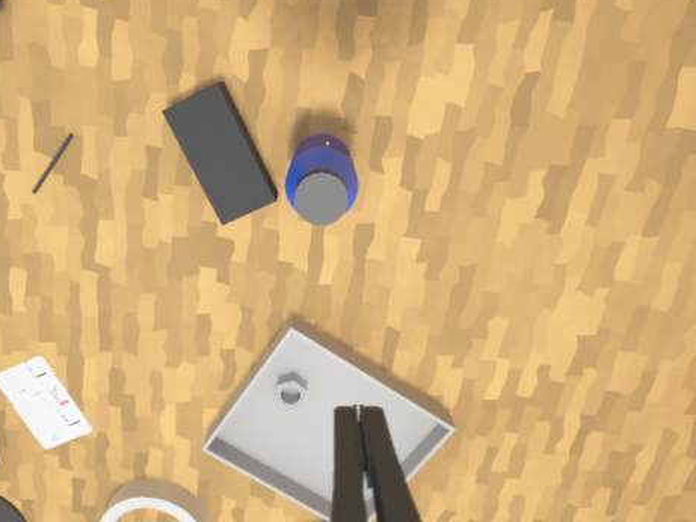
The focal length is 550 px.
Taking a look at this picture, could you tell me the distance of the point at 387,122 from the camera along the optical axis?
0.41 m

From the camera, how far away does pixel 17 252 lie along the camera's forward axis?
0.43 meters

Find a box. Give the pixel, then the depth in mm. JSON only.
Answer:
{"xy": [221, 153], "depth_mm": 387}

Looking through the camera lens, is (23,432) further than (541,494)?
No

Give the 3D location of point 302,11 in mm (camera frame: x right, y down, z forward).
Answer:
(-32, -174, 383)

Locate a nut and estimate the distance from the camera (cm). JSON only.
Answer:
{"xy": [287, 399], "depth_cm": 47.5}

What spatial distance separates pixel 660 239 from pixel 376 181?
0.735 ft

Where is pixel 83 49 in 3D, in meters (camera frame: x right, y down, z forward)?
(-0.192, -0.154, 0.383)

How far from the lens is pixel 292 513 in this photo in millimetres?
529

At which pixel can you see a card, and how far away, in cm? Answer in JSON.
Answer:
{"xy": [43, 402], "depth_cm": 47.8}

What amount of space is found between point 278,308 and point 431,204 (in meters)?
0.15

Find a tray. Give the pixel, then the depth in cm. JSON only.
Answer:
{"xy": [307, 429], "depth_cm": 49.4}

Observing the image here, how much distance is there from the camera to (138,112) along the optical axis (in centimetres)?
40.0

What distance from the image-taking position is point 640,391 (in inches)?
19.55

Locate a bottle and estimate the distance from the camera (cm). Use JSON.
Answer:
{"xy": [322, 184], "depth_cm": 30.3}

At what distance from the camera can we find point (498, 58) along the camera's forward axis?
1.313 feet

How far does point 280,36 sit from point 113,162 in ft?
0.52

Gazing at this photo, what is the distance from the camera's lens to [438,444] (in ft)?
1.57

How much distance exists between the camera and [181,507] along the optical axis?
0.49 m

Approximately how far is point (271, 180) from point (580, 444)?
359 mm
